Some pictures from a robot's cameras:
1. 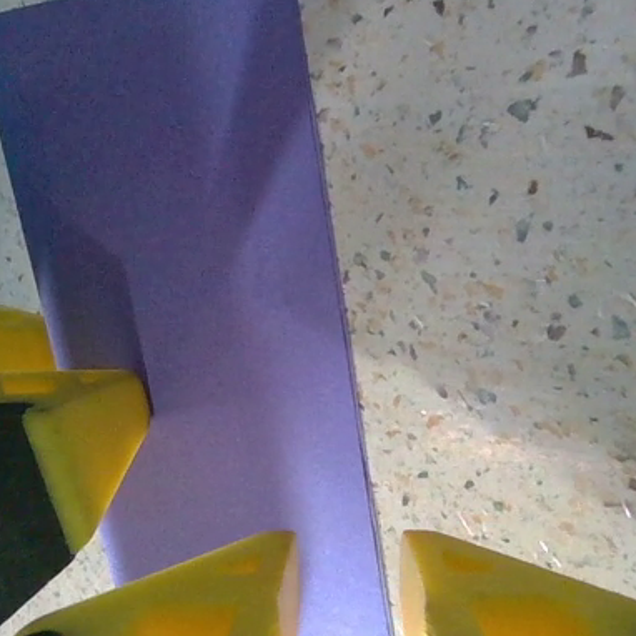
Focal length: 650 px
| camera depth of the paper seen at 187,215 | 15.0 cm |
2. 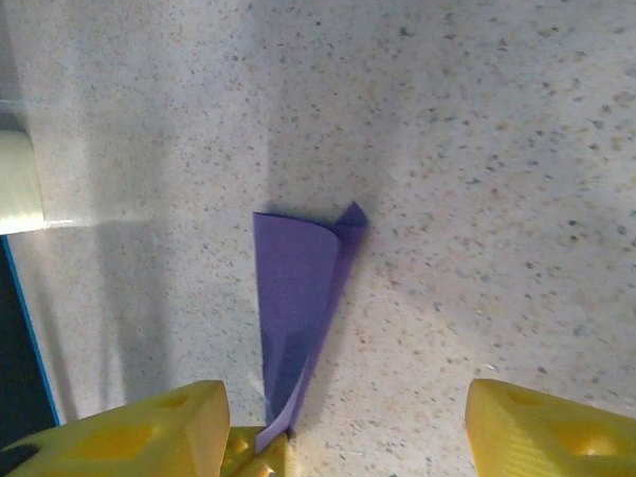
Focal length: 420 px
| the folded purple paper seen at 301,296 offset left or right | left: 2.3 cm |
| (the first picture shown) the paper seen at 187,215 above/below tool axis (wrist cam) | up: 2.8 cm |
